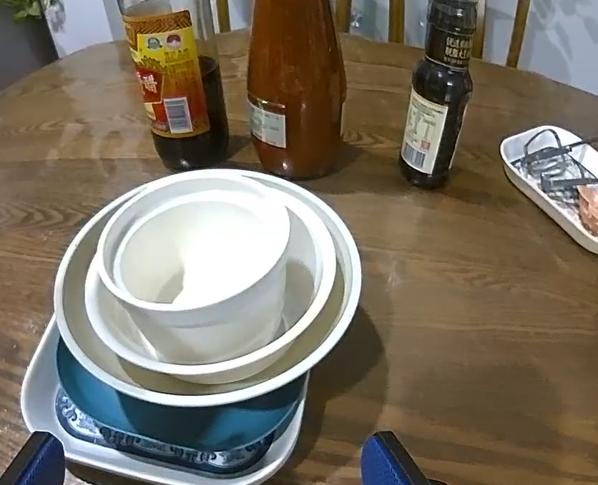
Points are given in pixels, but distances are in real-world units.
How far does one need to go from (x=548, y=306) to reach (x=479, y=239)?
7.2cm

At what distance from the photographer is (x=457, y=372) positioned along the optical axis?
0.786 feet

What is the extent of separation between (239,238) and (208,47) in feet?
0.557

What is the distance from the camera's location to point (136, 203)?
0.672 feet

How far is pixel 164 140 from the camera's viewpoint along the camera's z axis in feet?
1.104

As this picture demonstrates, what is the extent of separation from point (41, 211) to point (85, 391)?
0.683 feet

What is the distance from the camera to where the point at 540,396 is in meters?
0.229

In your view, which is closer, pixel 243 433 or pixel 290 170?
pixel 243 433

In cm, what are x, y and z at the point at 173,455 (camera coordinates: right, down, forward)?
(-5.7, 10.0, 18.4)

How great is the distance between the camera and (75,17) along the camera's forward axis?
1.187 metres

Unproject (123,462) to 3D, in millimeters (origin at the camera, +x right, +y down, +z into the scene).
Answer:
(-83, 106, 181)

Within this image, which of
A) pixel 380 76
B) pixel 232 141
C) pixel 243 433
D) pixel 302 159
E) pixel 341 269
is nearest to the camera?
pixel 243 433

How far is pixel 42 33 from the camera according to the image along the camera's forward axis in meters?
1.216

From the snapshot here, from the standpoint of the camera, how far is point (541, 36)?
119.6 cm

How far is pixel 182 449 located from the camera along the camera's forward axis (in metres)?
0.182

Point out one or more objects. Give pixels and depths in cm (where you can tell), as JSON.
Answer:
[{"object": "small white bowl", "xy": [210, 293]}, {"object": "blue bowl", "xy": [189, 417], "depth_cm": 19.0}, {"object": "small dark bottle", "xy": [436, 92], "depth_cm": 29.3}, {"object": "round wooden table", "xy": [468, 371], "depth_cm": 24.0}, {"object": "smaller white bowl", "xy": [104, 315], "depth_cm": 18.4}, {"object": "wide white bowl", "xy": [343, 286], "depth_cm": 19.7}]

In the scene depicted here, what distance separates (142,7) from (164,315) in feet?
0.719

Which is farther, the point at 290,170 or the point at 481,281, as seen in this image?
the point at 290,170
